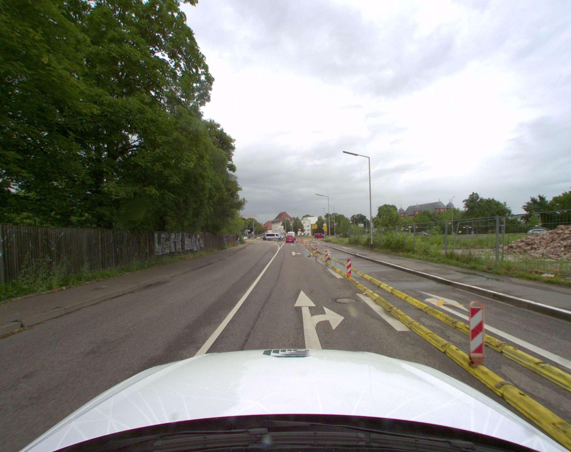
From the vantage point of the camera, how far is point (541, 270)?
346 inches

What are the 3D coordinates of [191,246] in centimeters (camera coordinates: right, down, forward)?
(-753, 161, 2248)

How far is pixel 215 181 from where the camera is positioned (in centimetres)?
1713

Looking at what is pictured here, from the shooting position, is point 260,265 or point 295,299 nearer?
point 295,299

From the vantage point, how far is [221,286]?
8440 millimetres

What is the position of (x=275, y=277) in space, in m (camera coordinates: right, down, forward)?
(-0.37, 1.81, 9.99)

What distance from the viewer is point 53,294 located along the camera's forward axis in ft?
24.2

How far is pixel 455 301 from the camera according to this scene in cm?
619

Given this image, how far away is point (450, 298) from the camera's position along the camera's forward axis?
6451 mm

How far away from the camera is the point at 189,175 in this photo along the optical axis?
13369mm

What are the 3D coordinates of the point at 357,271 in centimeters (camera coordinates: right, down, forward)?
(286, 179, 1119)

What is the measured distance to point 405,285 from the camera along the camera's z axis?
828 cm

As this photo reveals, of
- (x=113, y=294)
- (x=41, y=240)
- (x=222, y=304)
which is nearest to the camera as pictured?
(x=222, y=304)

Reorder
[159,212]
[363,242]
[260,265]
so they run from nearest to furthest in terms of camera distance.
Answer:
[260,265] < [159,212] < [363,242]

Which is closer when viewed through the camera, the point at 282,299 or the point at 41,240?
the point at 282,299

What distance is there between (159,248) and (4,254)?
933cm

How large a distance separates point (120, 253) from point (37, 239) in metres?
4.37

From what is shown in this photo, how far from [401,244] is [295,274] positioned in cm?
1174

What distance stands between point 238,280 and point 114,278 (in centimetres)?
446

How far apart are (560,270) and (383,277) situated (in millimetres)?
5222

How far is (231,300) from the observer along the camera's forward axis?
651 cm

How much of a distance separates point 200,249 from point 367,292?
19.9 metres

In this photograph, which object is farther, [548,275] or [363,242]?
[363,242]
